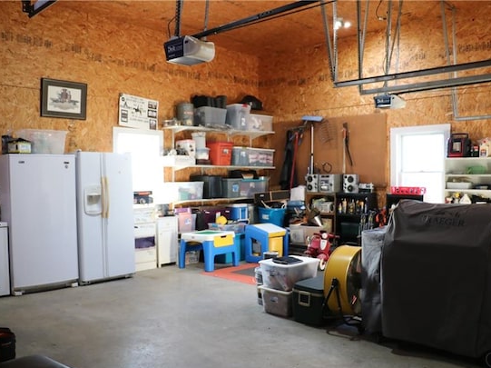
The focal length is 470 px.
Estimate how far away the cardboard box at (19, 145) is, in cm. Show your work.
Endpoints: (7, 145), (31, 145)
Actual size ≈ 31.4 cm
Size in pixels = 31 − 7 = 24 px
Depth = focal length × actual size / size in pixels = 470 × 31.4 / 24 = 614.9 cm
